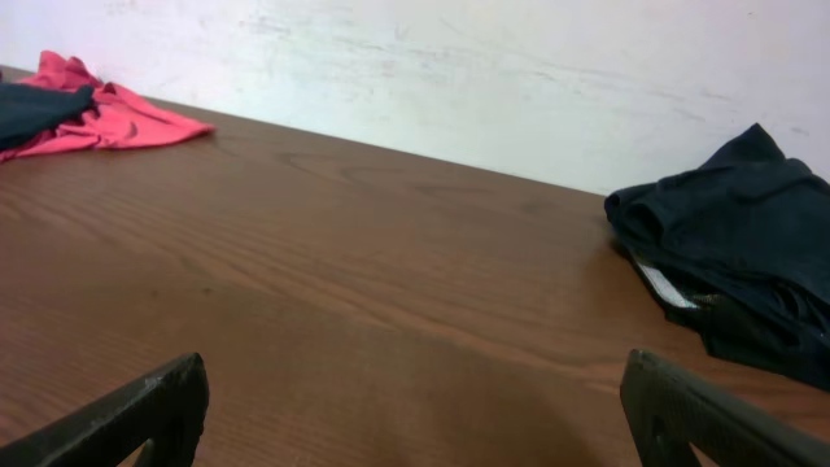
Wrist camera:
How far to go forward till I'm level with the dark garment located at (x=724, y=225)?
Roughly 29.3 cm.
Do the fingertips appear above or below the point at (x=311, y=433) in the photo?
In the photo, the fingertips are above the point at (x=311, y=433).
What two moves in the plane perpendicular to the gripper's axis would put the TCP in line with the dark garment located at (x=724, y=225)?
It's 29.5 cm right and 8.7 cm down in the gripper's frame.
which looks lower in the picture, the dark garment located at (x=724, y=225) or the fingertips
In the picture, the fingertips appear lower than the dark garment located at (x=724, y=225).
